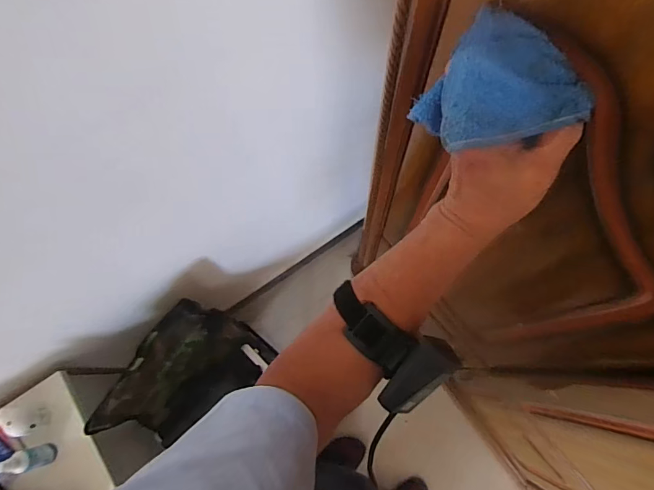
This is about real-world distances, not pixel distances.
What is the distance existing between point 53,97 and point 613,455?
3.694ft

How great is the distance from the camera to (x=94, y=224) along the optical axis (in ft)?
3.022

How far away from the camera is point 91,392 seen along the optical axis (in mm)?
1004

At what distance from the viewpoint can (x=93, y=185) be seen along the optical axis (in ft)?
2.854

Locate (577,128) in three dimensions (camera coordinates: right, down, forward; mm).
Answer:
(165, -77, 280)

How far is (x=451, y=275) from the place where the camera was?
0.348 meters

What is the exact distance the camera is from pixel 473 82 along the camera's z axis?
11.14 inches

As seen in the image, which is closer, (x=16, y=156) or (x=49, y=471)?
(x=16, y=156)

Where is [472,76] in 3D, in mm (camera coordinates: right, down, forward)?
(97, -112, 284)

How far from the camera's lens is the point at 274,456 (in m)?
0.299

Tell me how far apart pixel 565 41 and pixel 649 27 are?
0.173ft

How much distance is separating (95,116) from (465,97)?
0.762 m

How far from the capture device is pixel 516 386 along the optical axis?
862 millimetres

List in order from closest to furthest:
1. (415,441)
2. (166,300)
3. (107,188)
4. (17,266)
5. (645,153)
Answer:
1. (645,153)
2. (17,266)
3. (107,188)
4. (166,300)
5. (415,441)

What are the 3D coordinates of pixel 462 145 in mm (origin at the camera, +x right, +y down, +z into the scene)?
(91, -67, 287)

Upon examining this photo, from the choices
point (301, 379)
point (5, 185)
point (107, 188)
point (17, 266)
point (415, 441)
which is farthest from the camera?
point (415, 441)

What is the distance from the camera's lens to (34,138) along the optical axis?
720mm

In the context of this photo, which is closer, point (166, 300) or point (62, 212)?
point (62, 212)

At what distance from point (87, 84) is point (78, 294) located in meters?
0.456

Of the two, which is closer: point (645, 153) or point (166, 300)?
point (645, 153)

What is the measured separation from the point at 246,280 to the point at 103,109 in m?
0.654

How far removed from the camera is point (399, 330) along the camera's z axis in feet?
1.147
